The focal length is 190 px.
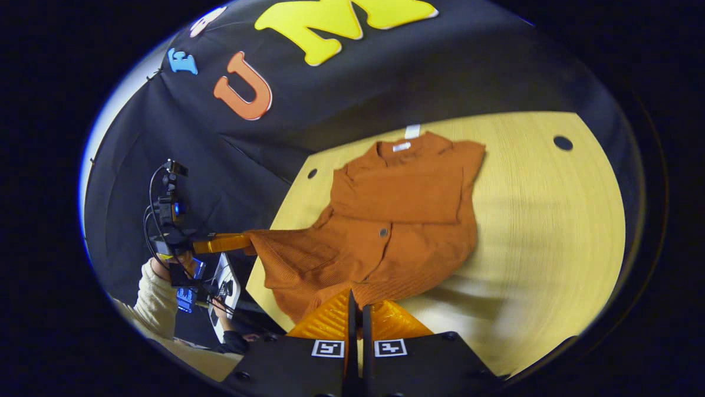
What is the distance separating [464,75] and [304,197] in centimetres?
69.3

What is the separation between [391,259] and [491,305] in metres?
0.214

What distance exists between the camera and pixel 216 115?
580mm

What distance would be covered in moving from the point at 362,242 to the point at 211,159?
0.924 m

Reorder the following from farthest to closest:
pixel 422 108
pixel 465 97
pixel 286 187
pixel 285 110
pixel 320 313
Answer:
1. pixel 286 187
2. pixel 285 110
3. pixel 422 108
4. pixel 465 97
5. pixel 320 313

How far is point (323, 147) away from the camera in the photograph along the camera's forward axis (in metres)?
0.777

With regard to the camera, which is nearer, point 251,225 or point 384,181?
point 384,181

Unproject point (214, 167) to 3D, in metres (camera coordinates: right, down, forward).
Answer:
(-0.745, -0.198, 0.818)

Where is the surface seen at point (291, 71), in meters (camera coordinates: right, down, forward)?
(-0.172, -0.400, 0.393)

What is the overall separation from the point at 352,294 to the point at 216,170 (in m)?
1.062

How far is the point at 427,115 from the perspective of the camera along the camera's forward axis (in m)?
0.475

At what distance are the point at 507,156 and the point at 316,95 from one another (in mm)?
529

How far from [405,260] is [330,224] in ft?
0.817

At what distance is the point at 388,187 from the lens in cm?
44.6

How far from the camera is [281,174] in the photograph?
3.389ft

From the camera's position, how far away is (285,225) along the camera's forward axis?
2.311 feet

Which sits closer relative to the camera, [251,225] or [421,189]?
[421,189]

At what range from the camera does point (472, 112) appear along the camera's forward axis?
399 millimetres

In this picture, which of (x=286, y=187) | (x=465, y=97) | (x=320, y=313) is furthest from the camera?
(x=286, y=187)

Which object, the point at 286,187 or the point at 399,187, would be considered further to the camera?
the point at 286,187

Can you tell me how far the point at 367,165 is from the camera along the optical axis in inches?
21.65

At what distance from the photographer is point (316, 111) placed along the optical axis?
21.45 inches

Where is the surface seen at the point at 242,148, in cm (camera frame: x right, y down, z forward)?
(-56.4, -29.1, 82.7)
